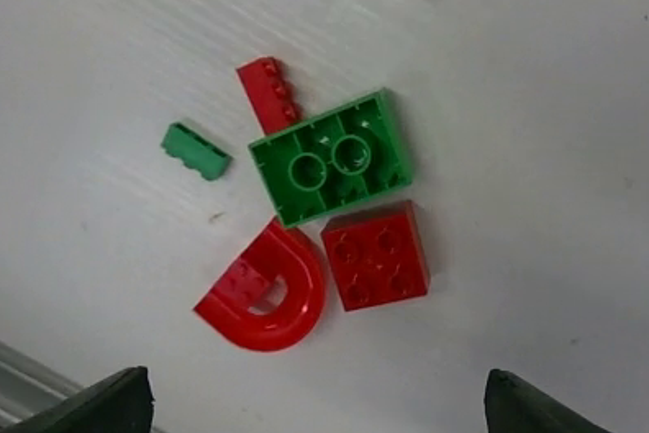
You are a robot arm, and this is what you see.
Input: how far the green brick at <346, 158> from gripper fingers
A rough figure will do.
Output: 0.10 m
